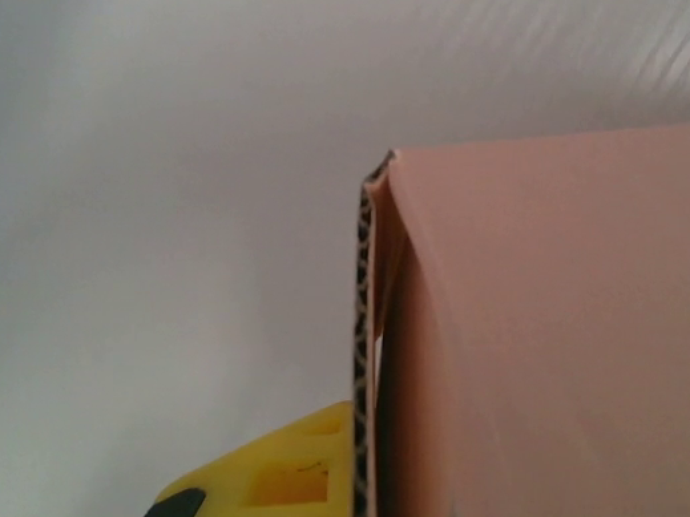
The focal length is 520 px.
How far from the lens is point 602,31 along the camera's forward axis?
0.414 ft

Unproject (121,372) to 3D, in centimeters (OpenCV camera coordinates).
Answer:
(-6.6, 3.4, 15.7)

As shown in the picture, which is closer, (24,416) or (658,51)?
(658,51)

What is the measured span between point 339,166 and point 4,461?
139 mm

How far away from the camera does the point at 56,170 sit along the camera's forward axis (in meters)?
0.139

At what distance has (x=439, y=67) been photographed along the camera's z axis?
130mm

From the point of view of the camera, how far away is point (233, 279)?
0.485 feet

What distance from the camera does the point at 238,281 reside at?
0.148 meters

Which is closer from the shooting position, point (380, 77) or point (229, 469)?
point (229, 469)

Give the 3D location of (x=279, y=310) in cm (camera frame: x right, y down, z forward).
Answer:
(-1.8, 1.5, 15.1)

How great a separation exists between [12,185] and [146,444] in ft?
0.280

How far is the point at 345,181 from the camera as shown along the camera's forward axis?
0.139 meters

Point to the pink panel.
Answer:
[594,346]

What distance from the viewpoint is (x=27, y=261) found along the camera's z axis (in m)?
0.147

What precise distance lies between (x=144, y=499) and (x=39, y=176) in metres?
0.105

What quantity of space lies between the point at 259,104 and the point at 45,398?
0.109 meters

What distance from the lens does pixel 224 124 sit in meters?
0.135

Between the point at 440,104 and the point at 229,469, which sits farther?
the point at 440,104
